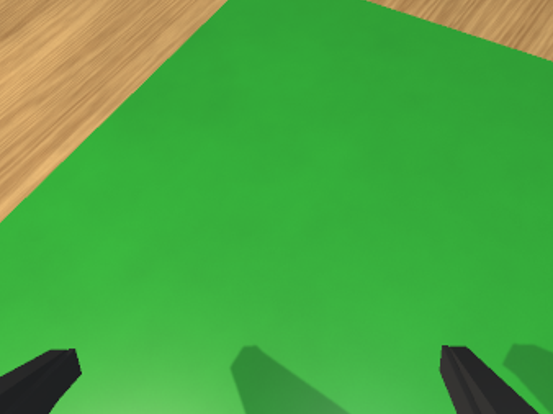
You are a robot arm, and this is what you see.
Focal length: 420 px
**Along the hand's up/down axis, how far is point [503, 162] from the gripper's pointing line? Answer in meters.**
up 0.042 meters

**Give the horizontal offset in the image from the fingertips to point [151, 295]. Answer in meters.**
left 0.059 meters

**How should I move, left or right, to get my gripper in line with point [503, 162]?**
right

